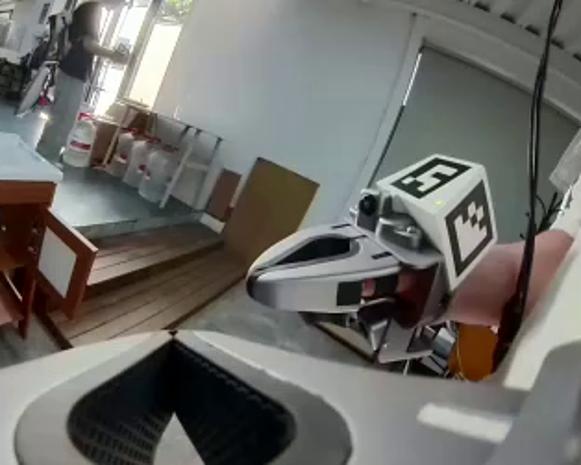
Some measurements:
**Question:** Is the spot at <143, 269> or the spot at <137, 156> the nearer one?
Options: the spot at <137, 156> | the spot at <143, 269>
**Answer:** the spot at <143, 269>

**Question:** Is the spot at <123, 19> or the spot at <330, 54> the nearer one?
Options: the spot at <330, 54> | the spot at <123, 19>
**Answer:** the spot at <330, 54>

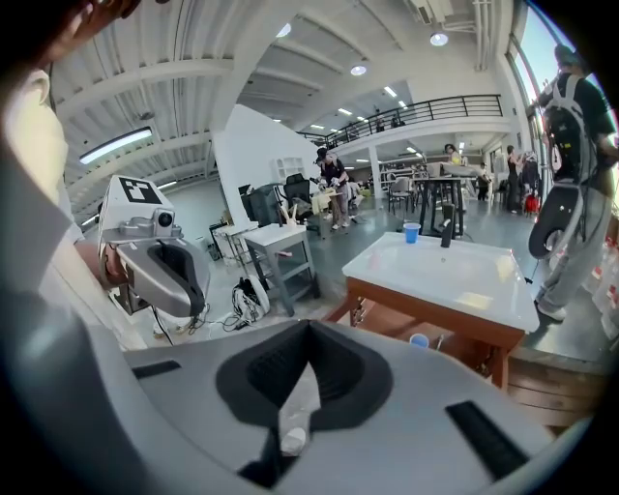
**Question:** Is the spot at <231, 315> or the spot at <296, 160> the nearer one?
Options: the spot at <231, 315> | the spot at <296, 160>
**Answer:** the spot at <231, 315>

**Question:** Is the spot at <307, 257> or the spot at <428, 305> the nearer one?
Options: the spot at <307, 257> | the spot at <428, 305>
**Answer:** the spot at <428, 305>

